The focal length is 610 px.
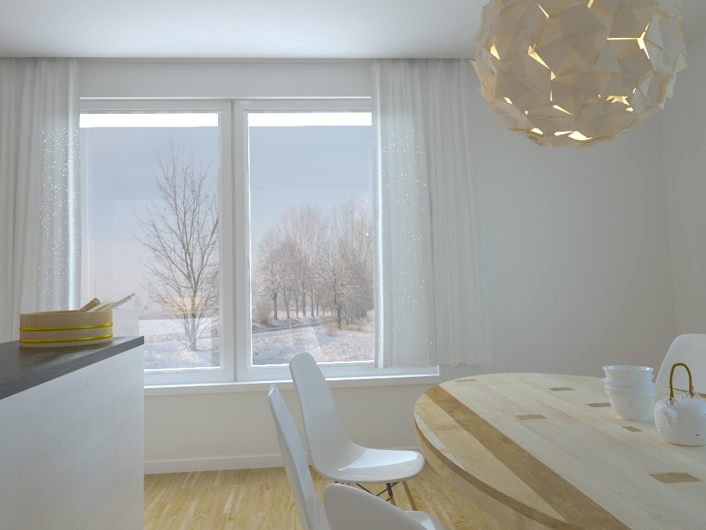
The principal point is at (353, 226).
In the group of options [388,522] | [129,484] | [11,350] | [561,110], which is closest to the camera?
[388,522]

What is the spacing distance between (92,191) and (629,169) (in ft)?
12.3

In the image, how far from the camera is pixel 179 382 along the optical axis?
4028 mm

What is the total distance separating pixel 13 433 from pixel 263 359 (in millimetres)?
2534

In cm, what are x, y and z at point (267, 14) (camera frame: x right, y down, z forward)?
(-49, -120, 345)

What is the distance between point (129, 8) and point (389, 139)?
1.80 metres

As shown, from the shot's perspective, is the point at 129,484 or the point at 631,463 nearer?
the point at 631,463

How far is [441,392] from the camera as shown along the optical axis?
8.14 feet

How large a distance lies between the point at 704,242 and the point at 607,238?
0.59 m

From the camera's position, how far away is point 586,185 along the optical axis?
4.33 meters

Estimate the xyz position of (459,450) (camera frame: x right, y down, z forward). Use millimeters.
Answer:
(285, 600, 1631)

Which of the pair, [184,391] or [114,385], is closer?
[114,385]

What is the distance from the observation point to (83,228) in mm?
4101

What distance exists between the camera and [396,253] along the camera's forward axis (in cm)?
406

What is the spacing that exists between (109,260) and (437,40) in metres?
2.60

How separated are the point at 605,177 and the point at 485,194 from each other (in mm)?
886

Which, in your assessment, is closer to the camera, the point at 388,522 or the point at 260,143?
the point at 388,522

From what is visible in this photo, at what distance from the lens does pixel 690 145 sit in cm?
409

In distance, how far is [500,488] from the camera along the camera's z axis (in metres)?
1.33

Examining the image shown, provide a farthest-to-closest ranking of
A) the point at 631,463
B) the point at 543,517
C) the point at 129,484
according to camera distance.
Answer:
the point at 129,484
the point at 631,463
the point at 543,517

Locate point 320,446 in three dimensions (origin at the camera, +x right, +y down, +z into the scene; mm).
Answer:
(-127, 872, 2425)

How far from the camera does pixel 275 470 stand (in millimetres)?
3882

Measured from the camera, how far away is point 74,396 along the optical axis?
2.07m
